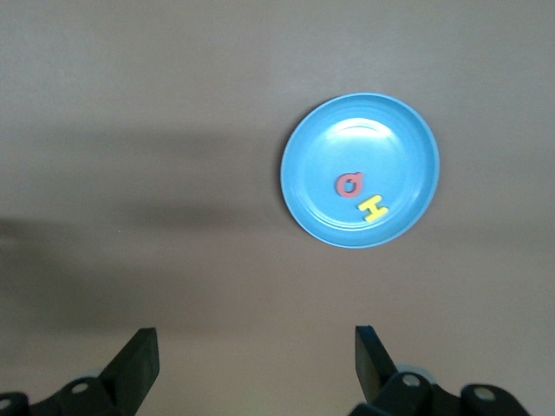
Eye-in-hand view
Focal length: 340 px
The real-world width of the blue plate is close to 19.6 centimetres.
Measured from the camera, the blue plate is 43.3 centimetres away.
